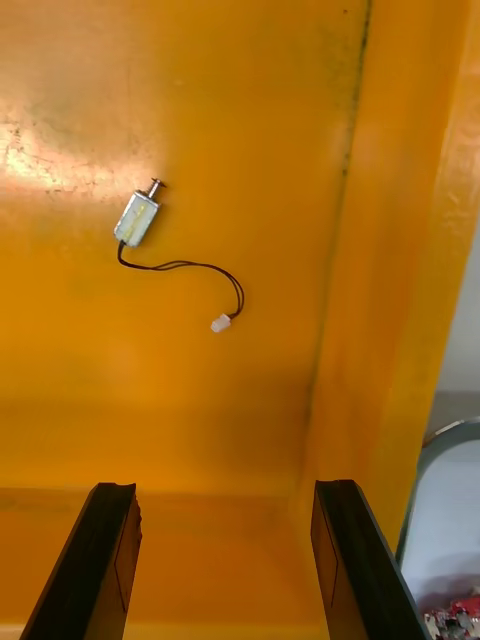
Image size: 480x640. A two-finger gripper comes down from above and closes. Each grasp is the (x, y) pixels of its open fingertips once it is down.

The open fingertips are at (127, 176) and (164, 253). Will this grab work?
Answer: Yes

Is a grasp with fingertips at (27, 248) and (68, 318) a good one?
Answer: No

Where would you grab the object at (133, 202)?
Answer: [[105, 195], [172, 242]]

